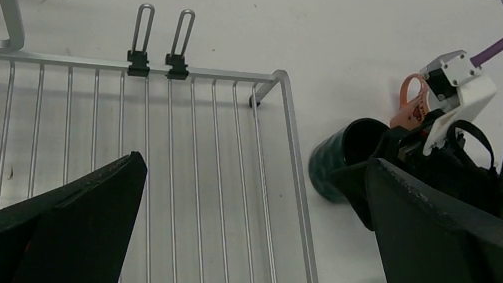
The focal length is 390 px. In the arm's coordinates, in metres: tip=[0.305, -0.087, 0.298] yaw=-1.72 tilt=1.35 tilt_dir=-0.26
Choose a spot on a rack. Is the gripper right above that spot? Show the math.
Rack: pixel (218, 280)
Going straight down, the gripper lands at: (143, 249)
Offset right in the picture ≈ 0.080 m
Offset up in the picture ≈ -0.025 m
Picture right, in the arm's axes = (cos(yaw), sin(yaw)) = (cos(-1.72), sin(-1.72)) = (-0.149, -0.989)
Picture up, in the arm's axes = (-sin(yaw), cos(yaw)) = (0.989, -0.149)
Move = offset right × picture right + offset up × picture up = 0.080 × (-0.149, -0.989) + (-0.025) × (0.989, -0.149) = (-0.037, -0.075) m
Goal = tip + move = (0.305, -0.087) + (-0.037, -0.075) = (0.268, -0.162) m
Distance to move = √((-0.037)² + (-0.075)²) = 0.084 m
Lined up (within 0.02 m)? 0.084 ≥ 0.02, so no
